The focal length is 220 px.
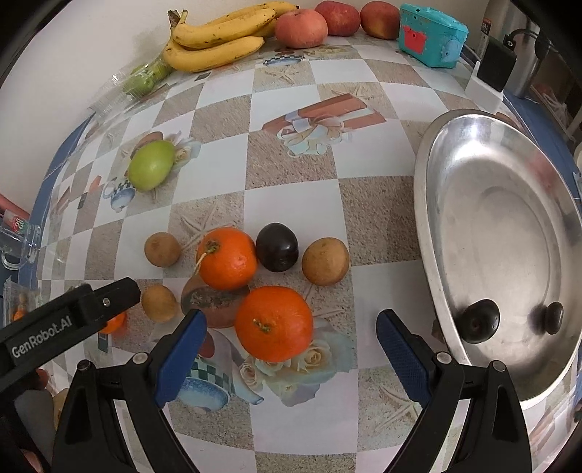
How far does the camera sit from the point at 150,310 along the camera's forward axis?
0.120 m

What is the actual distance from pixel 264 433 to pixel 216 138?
235mm

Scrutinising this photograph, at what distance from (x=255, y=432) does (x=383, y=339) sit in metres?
0.099

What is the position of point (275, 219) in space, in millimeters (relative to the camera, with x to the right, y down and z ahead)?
(-9, -20, 144)

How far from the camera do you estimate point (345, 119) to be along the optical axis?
0.159 metres

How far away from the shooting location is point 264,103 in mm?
179

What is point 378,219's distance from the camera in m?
0.133

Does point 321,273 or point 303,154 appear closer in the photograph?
point 321,273

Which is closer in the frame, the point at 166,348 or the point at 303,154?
the point at 166,348

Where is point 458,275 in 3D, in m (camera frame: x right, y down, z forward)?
(0.108, 0.016, 0.113)

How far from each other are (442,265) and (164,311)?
177mm

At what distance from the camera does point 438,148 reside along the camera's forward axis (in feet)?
0.370

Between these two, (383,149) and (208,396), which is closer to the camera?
(208,396)

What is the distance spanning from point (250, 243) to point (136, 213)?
13.5cm

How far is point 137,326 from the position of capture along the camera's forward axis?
139mm

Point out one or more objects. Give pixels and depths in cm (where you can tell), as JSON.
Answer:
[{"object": "steel bowl", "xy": [432, 203], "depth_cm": 11.5}, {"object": "green apple", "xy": [151, 166], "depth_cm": 14.9}, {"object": "dark plum", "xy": [277, 247], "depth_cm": 11.7}, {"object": "teal box", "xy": [430, 35]}]

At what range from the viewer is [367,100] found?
0.532 feet

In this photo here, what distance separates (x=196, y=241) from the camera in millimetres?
150
